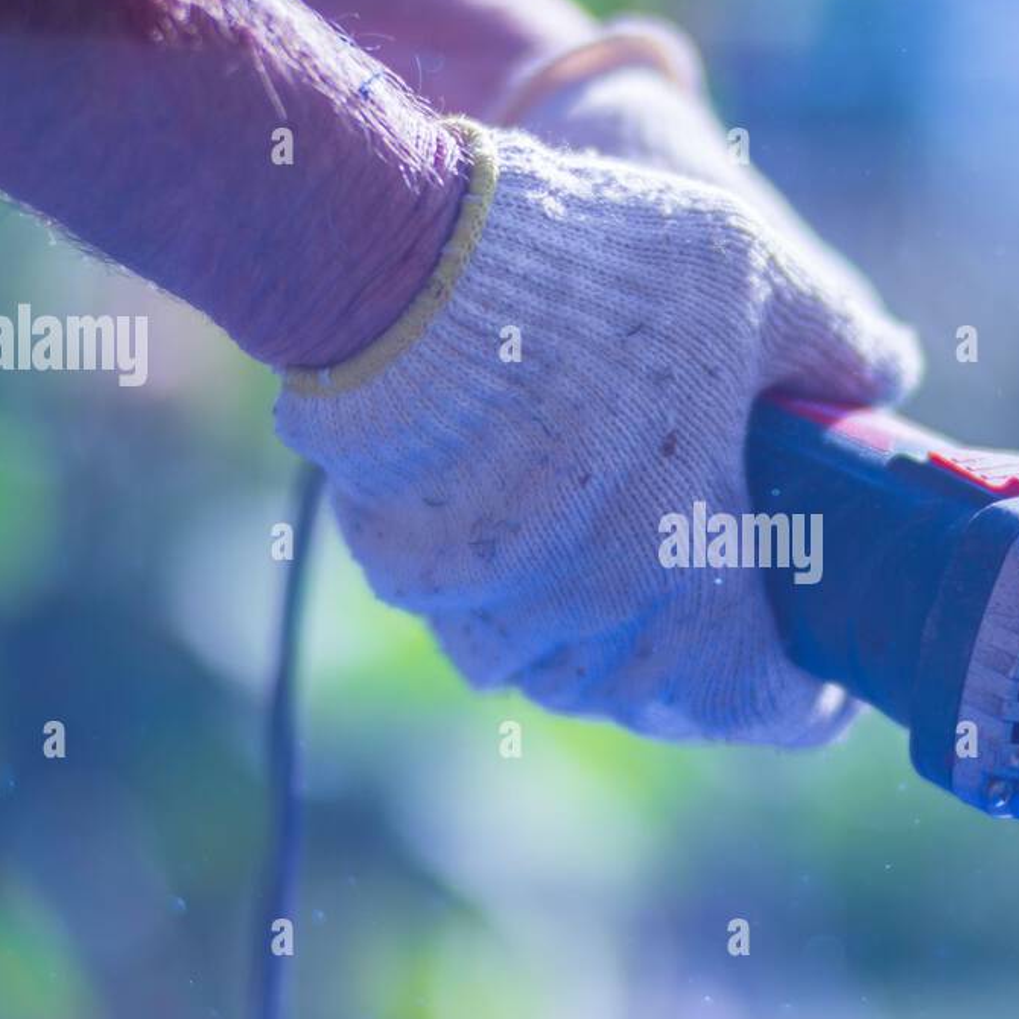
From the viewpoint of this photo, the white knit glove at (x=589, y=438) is 55.9 cm away.
